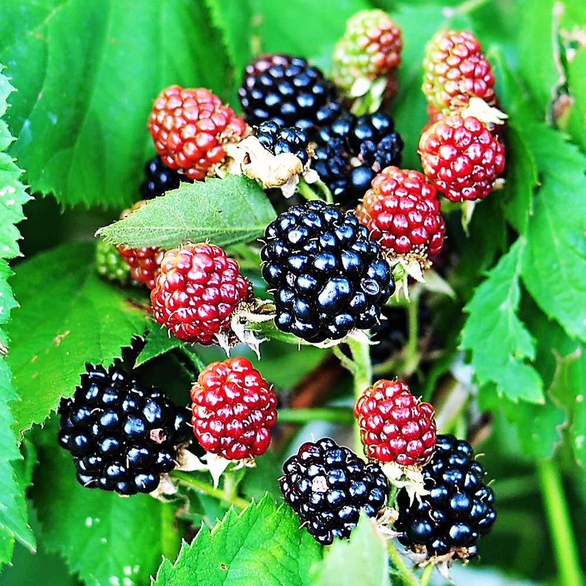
[INFO] depth of the green stem at pixel (360, 378): 194 mm.
[INFO] depth at the green leaf at pixel (64, 327): 204 mm.
[INFO] nearest to cam (the spot at (331, 268)|the spot at (146, 265)): The spot at (331, 268).
[INFO] range the green stem at pixel (360, 378) to the green leaf at pixel (64, 327): 57 mm.
